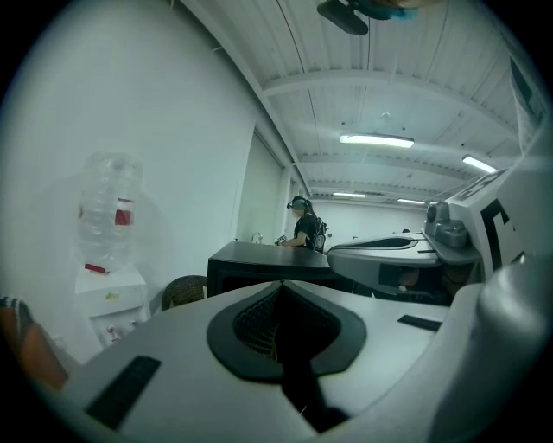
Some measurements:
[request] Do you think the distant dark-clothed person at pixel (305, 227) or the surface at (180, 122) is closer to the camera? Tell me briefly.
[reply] Closer: the surface at (180, 122)
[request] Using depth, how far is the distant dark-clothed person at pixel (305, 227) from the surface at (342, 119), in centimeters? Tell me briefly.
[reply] Approximately 174cm.
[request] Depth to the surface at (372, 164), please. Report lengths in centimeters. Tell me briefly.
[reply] About 231cm from the camera.
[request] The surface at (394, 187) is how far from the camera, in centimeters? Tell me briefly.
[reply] Roughly 322cm.
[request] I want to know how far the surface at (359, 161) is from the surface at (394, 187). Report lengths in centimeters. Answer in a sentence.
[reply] They're about 210cm apart.
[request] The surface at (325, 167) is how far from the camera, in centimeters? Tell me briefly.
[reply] Close to 311cm.
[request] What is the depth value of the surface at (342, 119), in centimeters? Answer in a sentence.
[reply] I'd say 157cm.
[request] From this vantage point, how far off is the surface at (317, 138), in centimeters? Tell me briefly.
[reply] 212cm from the camera.
